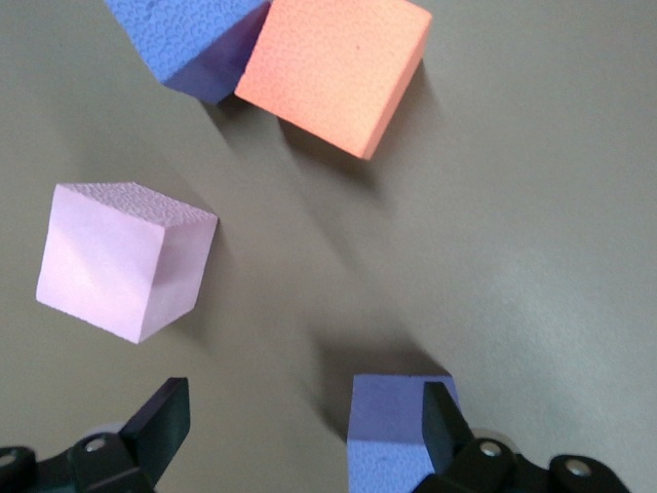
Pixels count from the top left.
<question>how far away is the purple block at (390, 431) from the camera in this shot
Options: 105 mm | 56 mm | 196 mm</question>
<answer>196 mm</answer>
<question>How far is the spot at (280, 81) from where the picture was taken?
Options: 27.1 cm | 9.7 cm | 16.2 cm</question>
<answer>16.2 cm</answer>
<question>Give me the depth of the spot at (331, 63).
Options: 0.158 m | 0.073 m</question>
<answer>0.158 m</answer>
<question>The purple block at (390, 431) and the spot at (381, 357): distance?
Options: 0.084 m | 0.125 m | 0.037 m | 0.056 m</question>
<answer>0.056 m</answer>
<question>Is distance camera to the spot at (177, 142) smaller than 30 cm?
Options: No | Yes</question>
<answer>Yes</answer>
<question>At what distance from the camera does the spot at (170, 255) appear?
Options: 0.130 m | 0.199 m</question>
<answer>0.199 m</answer>
